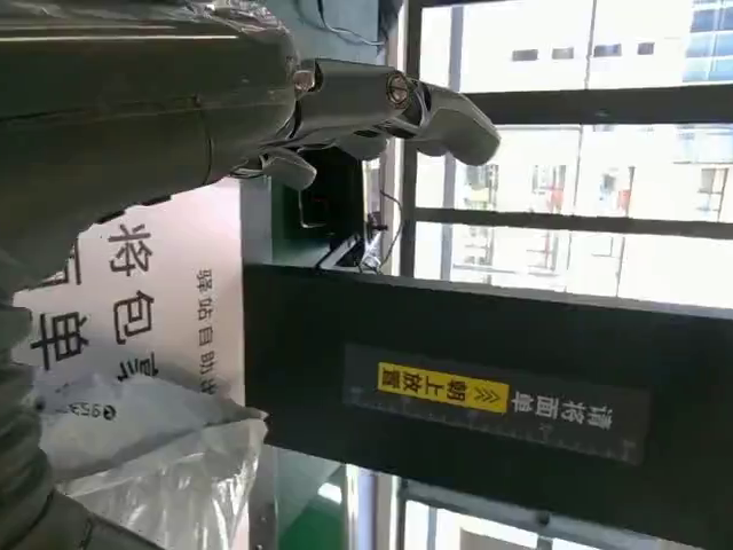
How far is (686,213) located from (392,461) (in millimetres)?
2595

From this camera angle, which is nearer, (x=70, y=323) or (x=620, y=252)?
(x=70, y=323)

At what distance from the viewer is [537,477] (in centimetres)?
31.5

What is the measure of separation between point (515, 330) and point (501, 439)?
0.07 meters

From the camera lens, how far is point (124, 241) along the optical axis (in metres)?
0.27

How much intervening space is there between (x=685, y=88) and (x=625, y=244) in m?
0.78

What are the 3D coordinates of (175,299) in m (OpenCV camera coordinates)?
(-0.121, 0.016, 0.314)

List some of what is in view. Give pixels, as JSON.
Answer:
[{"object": "parcel", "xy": [158, 458]}]

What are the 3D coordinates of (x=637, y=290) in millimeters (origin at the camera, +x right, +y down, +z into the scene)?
(1389, 79, 2534)

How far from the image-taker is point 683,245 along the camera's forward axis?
2.42 m

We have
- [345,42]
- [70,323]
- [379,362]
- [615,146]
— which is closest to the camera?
[70,323]

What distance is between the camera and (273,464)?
1.440 feet

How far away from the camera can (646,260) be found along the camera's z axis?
8.196 feet

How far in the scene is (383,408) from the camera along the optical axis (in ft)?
1.14

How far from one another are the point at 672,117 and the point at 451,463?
2656 millimetres

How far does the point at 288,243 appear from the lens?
474 millimetres

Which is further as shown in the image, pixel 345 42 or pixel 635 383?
pixel 345 42

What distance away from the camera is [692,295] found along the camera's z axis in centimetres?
241.5
